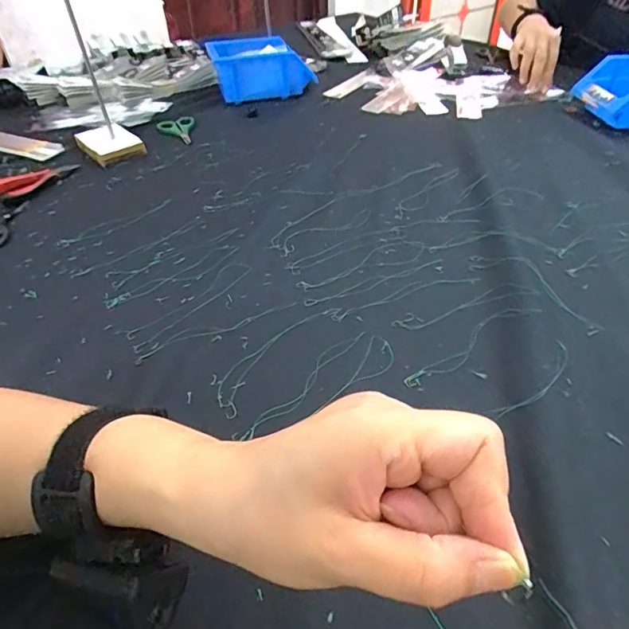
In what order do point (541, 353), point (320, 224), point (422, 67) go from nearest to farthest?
point (541, 353) < point (320, 224) < point (422, 67)

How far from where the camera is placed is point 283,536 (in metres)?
0.16

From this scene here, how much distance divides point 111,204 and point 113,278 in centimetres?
16.5

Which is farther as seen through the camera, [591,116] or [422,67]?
[422,67]

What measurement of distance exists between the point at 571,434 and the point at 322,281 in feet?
0.83

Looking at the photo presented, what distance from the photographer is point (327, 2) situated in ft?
7.39

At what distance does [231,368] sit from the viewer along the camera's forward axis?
389 millimetres

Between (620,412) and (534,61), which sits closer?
(620,412)

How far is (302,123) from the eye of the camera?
76.7cm

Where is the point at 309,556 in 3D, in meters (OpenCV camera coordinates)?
(-0.002, 0.081, 0.155)

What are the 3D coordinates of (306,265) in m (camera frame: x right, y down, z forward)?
(-0.008, -0.052, 0.487)

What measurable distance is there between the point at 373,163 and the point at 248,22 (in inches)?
74.02

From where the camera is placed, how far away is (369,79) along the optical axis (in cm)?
93.9

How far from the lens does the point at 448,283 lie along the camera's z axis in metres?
0.46

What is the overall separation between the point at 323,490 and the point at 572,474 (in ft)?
0.74

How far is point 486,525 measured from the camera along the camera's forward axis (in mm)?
147

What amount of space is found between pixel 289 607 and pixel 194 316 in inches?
9.86

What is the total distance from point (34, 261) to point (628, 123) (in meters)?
0.85

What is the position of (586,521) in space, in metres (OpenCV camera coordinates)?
(0.164, 0.125, 0.277)

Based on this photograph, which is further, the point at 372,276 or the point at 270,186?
the point at 270,186

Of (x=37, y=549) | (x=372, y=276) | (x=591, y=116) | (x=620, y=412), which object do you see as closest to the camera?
(x=37, y=549)

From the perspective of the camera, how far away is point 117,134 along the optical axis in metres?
0.71

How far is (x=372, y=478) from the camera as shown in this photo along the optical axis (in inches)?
6.06
